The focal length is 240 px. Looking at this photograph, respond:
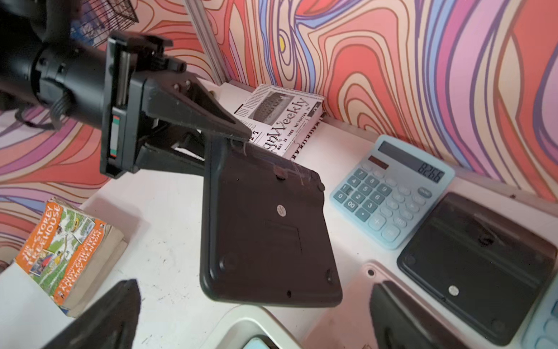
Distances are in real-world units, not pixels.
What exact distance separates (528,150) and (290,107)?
0.375 metres

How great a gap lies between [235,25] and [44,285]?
24.91 inches

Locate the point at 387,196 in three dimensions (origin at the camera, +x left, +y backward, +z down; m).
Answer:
(-0.167, -0.393, 0.031)

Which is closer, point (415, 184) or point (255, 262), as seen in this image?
point (255, 262)

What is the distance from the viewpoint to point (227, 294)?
5.31 inches

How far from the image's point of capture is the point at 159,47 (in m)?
0.184

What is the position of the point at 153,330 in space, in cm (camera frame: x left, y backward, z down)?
(19.3, -36.8, 22.1)

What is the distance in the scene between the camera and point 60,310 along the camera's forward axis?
0.414 m

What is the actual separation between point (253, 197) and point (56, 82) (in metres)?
0.161

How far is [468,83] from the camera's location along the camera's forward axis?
0.349 metres

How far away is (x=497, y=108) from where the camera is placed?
34.9 cm

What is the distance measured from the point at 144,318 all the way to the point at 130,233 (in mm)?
167

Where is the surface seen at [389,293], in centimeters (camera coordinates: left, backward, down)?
(-3.9, -9.3, 3.9)

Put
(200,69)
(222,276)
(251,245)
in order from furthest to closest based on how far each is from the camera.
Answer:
(200,69), (251,245), (222,276)

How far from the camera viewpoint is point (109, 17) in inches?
15.73

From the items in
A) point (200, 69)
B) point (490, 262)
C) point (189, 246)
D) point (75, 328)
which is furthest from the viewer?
point (200, 69)

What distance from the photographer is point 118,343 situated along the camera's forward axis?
0.269 feet

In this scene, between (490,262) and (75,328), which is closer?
(75,328)

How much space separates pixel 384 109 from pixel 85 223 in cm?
59.8

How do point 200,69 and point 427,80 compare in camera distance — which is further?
point 200,69

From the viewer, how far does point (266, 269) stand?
0.513 feet

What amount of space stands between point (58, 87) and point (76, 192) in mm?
568

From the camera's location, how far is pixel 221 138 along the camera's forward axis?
0.183 m
